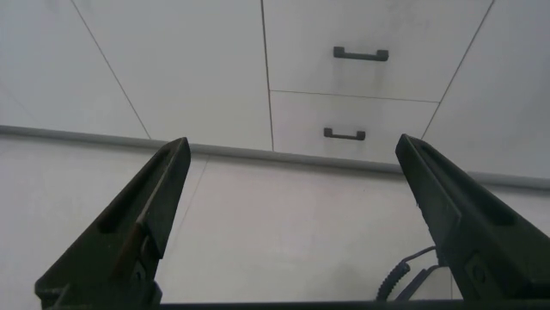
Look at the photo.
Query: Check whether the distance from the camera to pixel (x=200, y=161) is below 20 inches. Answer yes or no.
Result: No
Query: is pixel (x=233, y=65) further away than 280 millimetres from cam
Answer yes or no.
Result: Yes
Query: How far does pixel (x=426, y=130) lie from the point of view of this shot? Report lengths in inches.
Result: It's 26.7 inches away.
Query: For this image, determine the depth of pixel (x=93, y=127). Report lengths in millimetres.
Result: Close to 858 millimetres.
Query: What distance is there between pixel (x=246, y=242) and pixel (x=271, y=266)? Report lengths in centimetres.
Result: Around 9.3 centimetres, point to point.
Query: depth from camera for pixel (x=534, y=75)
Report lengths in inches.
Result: Around 21.1 inches.
